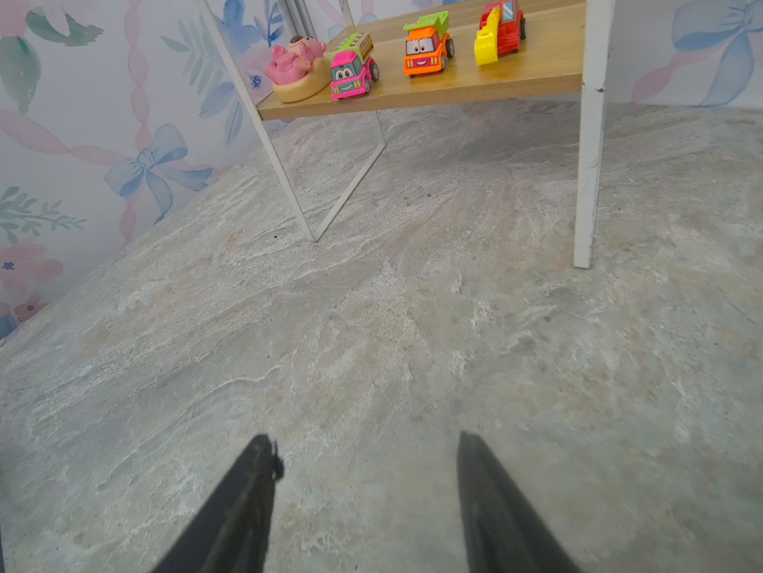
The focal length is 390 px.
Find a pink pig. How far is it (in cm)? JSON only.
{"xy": [293, 59], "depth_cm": 33.6}
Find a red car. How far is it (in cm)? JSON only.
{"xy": [512, 21], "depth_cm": 26.3}
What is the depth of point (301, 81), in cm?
33.7
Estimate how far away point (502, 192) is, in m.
0.427
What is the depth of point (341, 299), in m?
0.386
